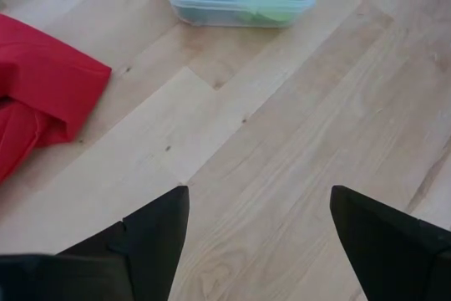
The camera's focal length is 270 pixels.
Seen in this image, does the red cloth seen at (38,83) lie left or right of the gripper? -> left
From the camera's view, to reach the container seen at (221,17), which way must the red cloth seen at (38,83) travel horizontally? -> right
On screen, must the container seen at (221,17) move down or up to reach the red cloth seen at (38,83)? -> down
